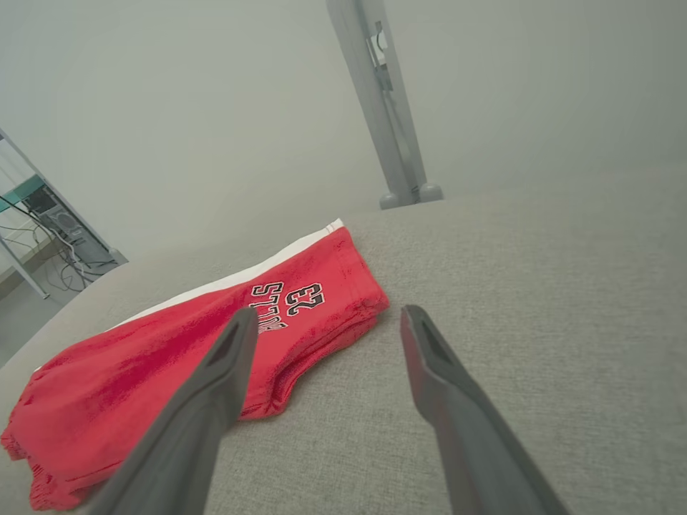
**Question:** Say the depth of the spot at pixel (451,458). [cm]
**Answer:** 7.1

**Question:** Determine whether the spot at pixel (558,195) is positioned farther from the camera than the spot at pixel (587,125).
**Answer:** No.

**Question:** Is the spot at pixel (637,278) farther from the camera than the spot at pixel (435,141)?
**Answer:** No.

